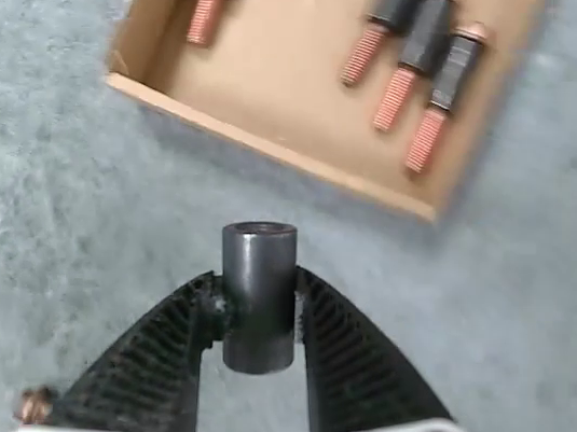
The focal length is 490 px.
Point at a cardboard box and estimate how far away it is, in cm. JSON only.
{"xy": [274, 145], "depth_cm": 21.2}
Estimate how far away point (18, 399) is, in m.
0.251
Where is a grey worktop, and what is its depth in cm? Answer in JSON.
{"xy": [47, 216], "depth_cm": 24.5}
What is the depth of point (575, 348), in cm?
25.6
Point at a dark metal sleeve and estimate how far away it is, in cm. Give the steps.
Location: (259, 292)
Endpoints: (259, 222), (259, 373)
Apparent size = 373 - 222 = 151 px
True size ~ 3.9 cm
Distance from the camera = focal length * true size / apparent size = 490 * 3.9 / 151 = 12.7 cm
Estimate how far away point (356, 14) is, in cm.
24.5
